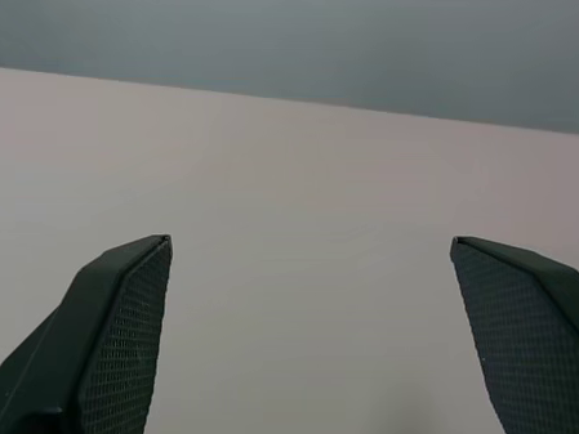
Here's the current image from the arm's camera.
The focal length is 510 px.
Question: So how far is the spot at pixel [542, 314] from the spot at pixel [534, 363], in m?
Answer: approx. 0.008 m

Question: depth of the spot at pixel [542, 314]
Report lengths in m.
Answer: approx. 0.074 m

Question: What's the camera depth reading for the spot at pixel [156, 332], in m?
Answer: approx. 0.091 m

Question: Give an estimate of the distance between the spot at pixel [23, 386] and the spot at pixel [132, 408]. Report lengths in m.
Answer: approx. 0.020 m

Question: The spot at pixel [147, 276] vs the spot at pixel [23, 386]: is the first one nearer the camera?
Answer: no

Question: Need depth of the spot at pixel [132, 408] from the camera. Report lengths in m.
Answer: approx. 0.074 m

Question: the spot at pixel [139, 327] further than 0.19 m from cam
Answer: no

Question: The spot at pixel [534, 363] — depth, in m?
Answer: approx. 0.076 m

